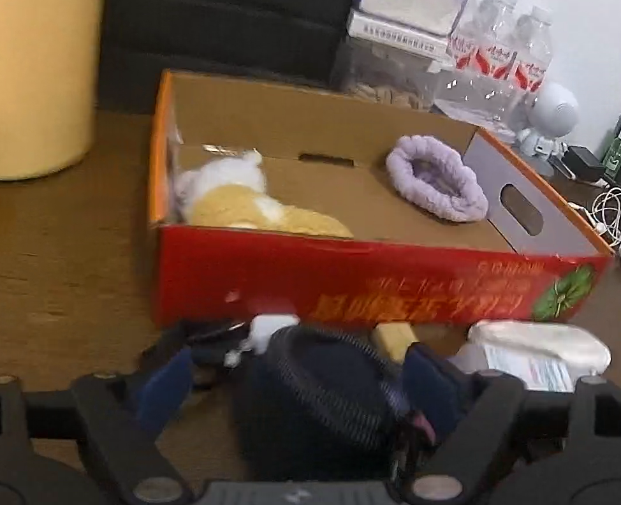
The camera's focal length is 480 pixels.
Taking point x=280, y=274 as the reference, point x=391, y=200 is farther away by 18.5 centimetres.
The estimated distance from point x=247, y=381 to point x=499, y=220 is 31.5 centimetres.
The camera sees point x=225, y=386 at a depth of 22.6 centimetres.
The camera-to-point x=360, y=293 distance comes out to 25.8 centimetres.
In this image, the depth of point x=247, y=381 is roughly 21.1 centimetres.
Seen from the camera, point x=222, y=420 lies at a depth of 21.2 centimetres.
